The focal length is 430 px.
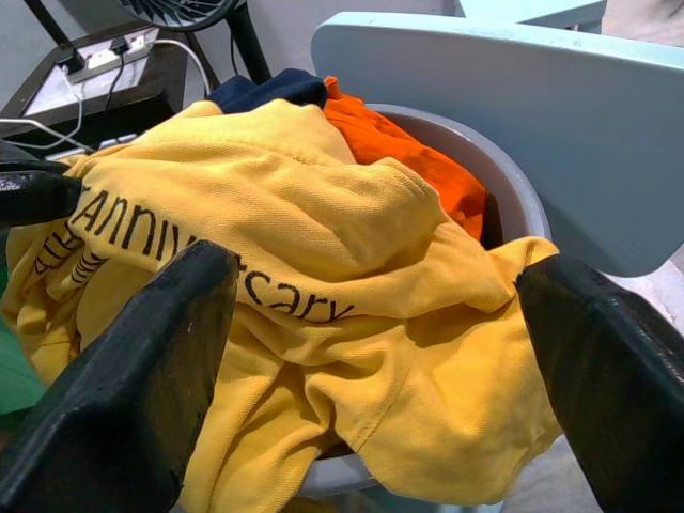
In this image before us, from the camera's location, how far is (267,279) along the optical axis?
0.213 metres

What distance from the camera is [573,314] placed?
8.0cm

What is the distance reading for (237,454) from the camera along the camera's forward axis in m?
0.217

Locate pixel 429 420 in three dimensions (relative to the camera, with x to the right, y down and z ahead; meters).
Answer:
(0.043, 0.082, 0.211)

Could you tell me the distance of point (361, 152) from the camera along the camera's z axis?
0.320 meters

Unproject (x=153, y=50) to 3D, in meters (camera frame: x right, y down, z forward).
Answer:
(-0.429, -0.458, 0.979)

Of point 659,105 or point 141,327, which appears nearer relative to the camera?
point 141,327

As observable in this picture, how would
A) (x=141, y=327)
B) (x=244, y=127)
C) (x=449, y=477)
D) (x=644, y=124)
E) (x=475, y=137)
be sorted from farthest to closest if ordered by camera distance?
1. (x=475, y=137)
2. (x=644, y=124)
3. (x=244, y=127)
4. (x=449, y=477)
5. (x=141, y=327)

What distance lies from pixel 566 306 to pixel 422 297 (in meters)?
0.149

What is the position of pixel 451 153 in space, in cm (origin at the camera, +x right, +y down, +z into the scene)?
(9.1, -8.2, 35.9)

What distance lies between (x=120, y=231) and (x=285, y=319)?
93 mm

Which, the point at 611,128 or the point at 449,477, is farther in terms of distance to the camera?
the point at 611,128

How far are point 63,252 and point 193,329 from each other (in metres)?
0.215

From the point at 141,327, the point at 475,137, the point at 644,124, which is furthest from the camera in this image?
the point at 475,137

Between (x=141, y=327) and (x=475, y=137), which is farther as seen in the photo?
(x=475, y=137)

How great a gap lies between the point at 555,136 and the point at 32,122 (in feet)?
3.255

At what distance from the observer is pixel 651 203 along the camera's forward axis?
1.061 ft

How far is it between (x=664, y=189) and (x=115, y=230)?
0.360m

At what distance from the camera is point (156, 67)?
0.930 metres

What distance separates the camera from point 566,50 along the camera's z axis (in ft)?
0.966

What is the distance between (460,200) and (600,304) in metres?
0.260

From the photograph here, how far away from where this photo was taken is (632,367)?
65 mm

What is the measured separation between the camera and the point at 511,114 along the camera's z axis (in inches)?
13.57
